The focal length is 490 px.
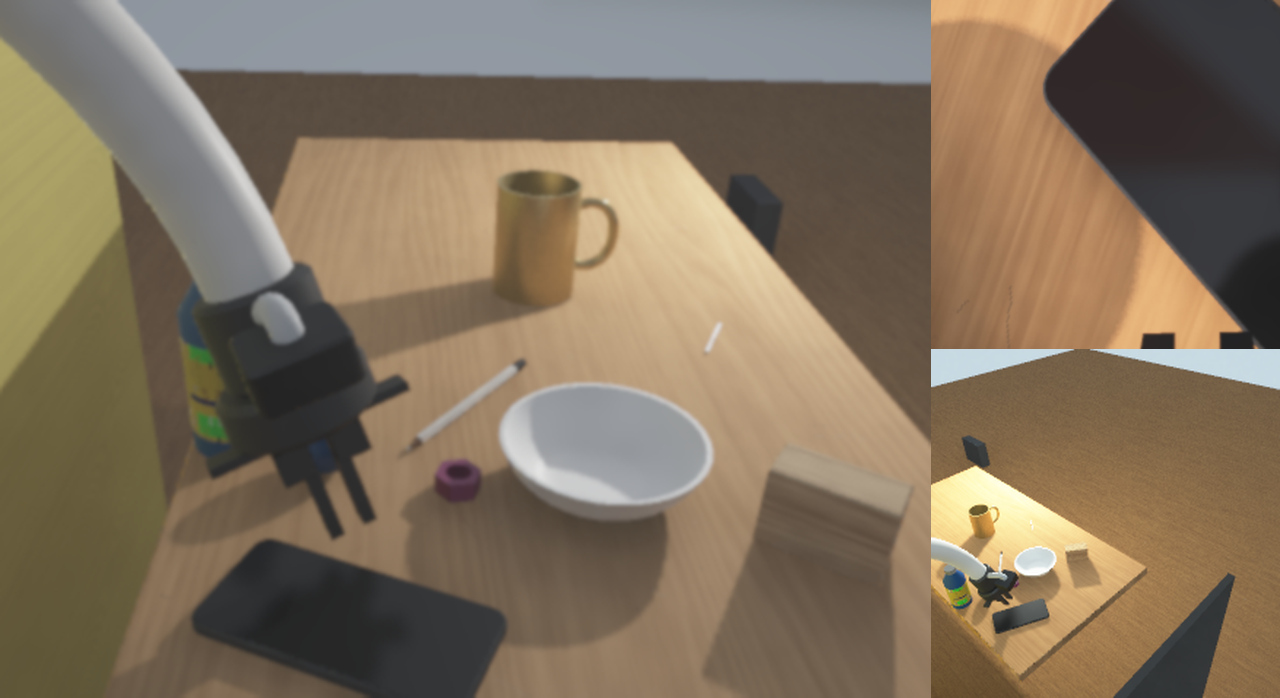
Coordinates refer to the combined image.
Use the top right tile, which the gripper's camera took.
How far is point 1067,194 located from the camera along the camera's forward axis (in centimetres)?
16.9

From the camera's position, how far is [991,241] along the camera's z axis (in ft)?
0.59

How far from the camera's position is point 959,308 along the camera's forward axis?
18.6cm

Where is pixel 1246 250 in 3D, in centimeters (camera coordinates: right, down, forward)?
(4.0, 2.2, 13.6)

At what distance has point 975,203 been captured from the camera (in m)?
0.18

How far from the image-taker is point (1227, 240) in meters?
0.14

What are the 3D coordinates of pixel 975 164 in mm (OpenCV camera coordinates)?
(-44, -4, 184)

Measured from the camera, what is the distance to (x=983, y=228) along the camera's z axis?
7.19 inches

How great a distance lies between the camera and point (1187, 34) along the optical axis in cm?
14.3

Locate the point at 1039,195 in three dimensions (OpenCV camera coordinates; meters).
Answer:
(-0.021, 0.007, 0.173)

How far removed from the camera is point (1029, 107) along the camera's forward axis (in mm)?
175

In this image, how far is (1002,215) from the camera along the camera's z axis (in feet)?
0.59
